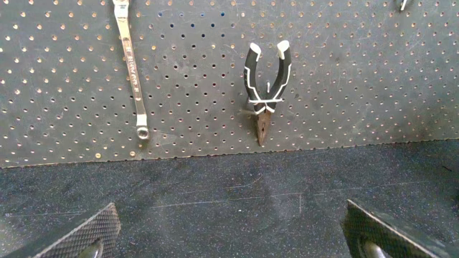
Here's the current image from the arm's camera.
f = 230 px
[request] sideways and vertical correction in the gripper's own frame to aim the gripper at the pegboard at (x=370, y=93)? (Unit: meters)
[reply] 0.223 meters right and 0.036 meters down
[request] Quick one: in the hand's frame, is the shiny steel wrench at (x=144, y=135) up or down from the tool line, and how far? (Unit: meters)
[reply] 0.089 meters down
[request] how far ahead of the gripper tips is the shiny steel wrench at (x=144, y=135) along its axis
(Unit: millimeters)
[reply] 239 millimeters
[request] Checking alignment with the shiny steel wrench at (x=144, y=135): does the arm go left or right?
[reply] left
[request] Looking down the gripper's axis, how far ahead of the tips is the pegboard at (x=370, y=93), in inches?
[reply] 11.4 inches
